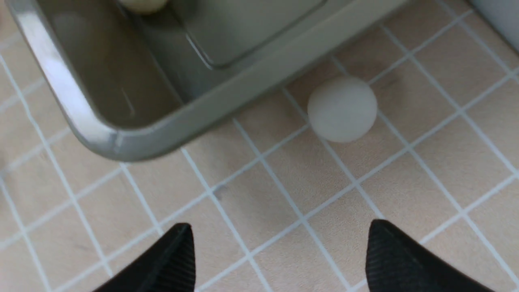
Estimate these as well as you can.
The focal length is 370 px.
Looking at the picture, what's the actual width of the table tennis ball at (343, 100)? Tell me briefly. Probably around 0.038 m.
